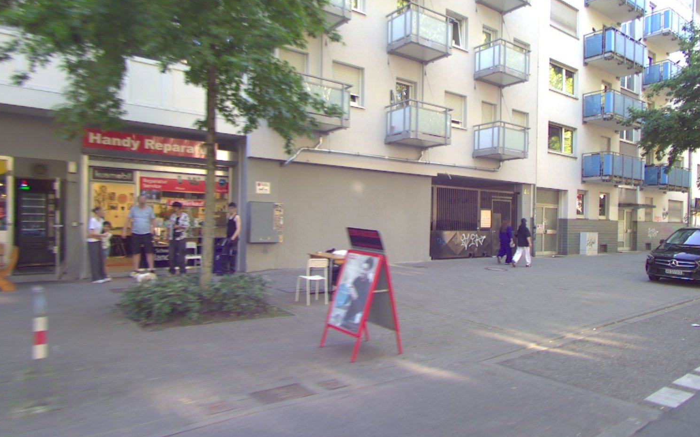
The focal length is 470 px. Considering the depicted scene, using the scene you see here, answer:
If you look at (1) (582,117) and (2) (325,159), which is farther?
(1) (582,117)

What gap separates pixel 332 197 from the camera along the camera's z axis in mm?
13766

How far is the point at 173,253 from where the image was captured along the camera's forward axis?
1143cm

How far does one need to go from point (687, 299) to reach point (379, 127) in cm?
905

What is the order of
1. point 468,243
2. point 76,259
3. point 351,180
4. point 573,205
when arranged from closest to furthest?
point 76,259, point 351,180, point 468,243, point 573,205

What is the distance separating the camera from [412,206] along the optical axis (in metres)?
15.5

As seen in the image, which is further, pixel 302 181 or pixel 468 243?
pixel 468 243

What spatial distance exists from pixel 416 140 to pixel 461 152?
2324mm

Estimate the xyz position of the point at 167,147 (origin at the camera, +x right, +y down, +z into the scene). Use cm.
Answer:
(-447, -166, 1166)

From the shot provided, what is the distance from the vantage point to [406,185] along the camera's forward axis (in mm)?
15379

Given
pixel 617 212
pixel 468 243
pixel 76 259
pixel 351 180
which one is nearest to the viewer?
pixel 76 259

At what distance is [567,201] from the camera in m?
21.2

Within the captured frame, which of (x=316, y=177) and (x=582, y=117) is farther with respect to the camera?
(x=582, y=117)

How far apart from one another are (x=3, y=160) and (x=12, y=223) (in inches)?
50.7

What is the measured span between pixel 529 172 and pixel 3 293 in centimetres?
1726

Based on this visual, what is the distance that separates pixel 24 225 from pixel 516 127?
15074 mm

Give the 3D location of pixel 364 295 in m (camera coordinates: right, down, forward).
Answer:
(0.27, 1.43, 8.89)

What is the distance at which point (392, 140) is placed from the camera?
14556mm

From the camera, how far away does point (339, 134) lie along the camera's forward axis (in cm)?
1357

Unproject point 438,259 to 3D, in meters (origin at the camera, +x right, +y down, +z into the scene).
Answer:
(3.08, 1.36, 15.95)

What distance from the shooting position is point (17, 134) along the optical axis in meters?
10.3

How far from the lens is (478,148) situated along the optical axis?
55.7 feet

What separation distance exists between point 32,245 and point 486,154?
14.2m
